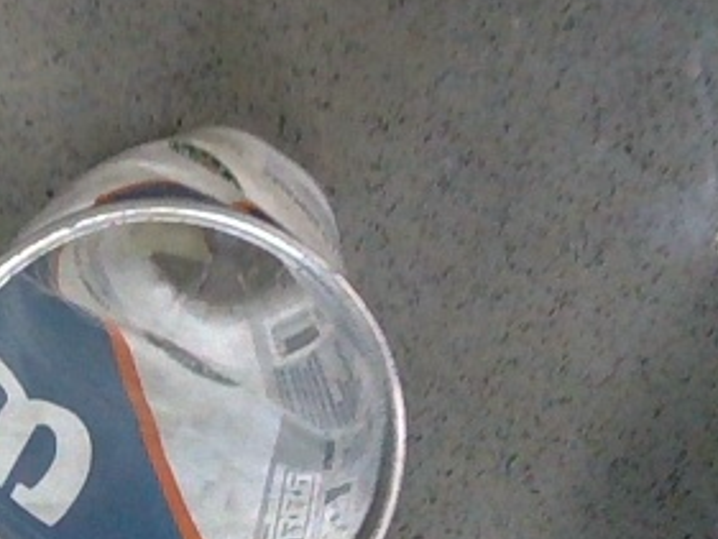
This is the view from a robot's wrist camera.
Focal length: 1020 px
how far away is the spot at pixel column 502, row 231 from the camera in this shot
36.6cm
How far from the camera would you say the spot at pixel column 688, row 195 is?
37.0cm
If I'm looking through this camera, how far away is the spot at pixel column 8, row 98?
34.2cm
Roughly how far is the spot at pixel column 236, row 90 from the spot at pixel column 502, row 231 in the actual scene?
10.5cm
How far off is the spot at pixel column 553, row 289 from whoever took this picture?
37.2cm
